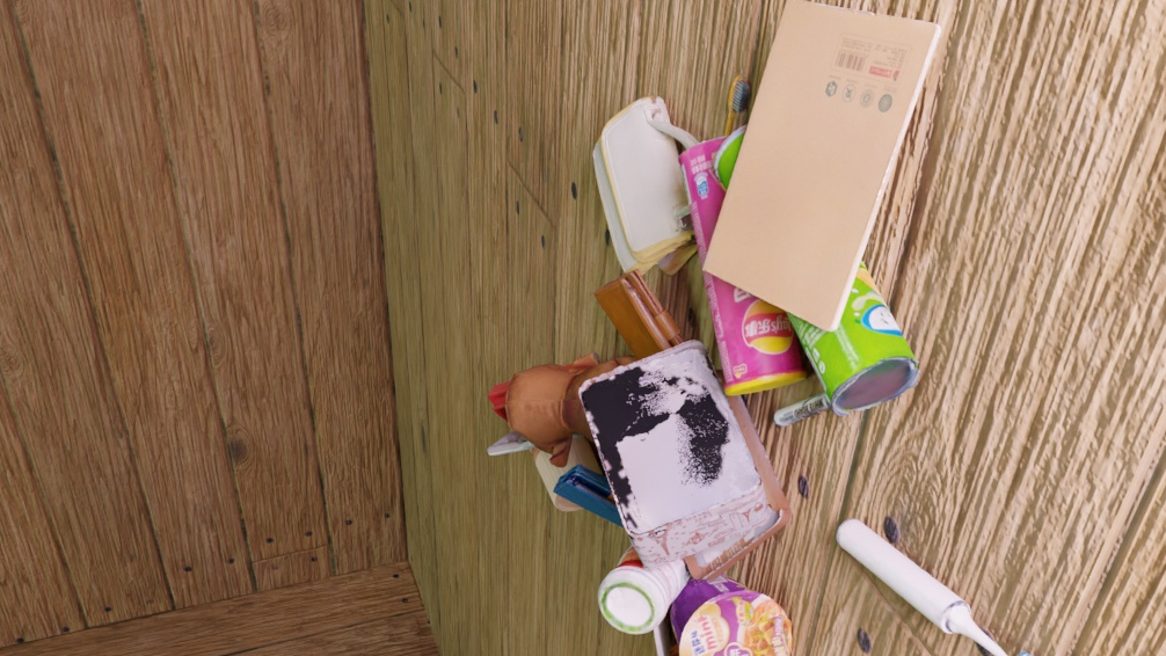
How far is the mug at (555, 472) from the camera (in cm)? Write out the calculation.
Edges: (539, 449), (565, 511)
True span parallel to the image plane ≈ 9.6 cm
Apparent span = √((565 − 539)² + (511 − 449)²) = 67 px
Focal length ≈ 1060 px
Distance = focal length × true span / apparent span = 1060 × 9.6 / 67 = 151.9 cm
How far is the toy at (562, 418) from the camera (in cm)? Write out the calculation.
Edges: (510, 427), (632, 359)
True span parallel to the image plane ≈ 16.6 cm
Apparent span = √((632 − 510)² + (427 − 359)²) = 140 px
Distance = focal length × true span / apparent span = 1060 × 16.6 / 140 = 125.7 cm
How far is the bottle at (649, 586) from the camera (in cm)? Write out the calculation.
Edges: (677, 560), (631, 635)
True span parallel to the image plane ≈ 8.9 cm
Apparent span = √((677 − 631)² + (635 − 560)²) = 88 px
Distance = focal length × true span / apparent span = 1060 × 8.9 / 88 = 107.2 cm
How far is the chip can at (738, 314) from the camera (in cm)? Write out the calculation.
Edges: (705, 140), (767, 390)
True span parallel to the image plane ≈ 22.0 cm
Apparent span = √((767 − 705)² + (390 − 140)²) = 258 px
Distance = focal length × true span / apparent span = 1060 × 22.0 / 258 = 90.4 cm
